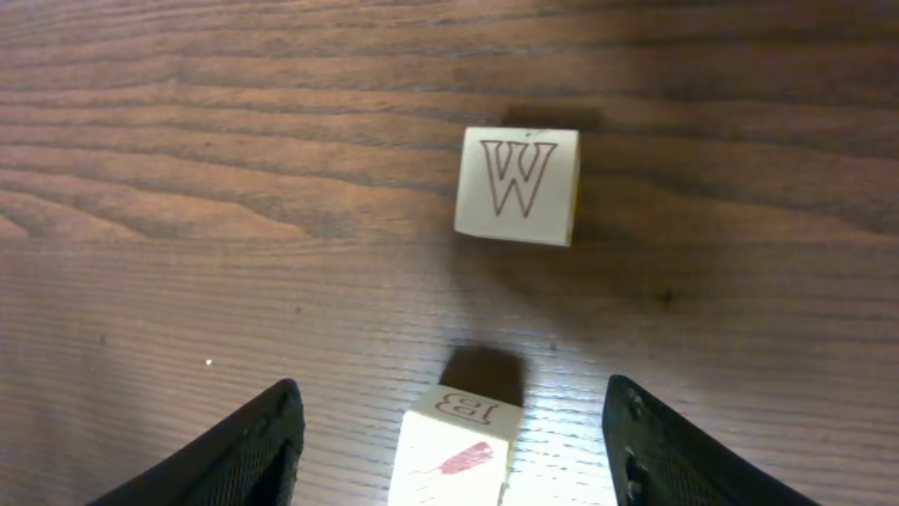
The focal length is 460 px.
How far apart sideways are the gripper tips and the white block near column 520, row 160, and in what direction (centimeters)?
2.0 centimeters right
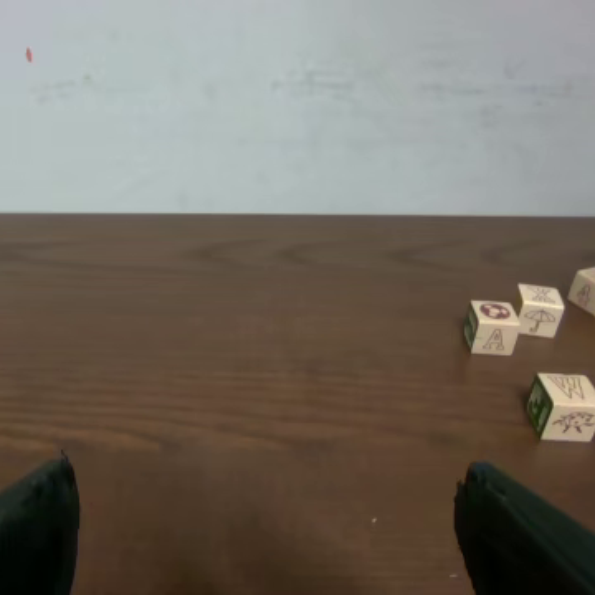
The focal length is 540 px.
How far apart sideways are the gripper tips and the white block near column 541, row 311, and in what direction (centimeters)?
21.0 centimeters right
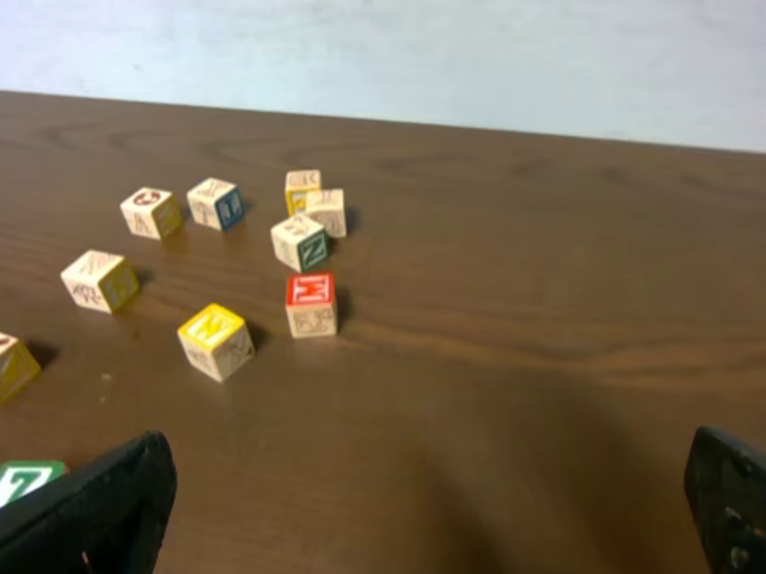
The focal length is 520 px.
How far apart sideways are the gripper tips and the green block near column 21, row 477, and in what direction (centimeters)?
18.6 centimeters left
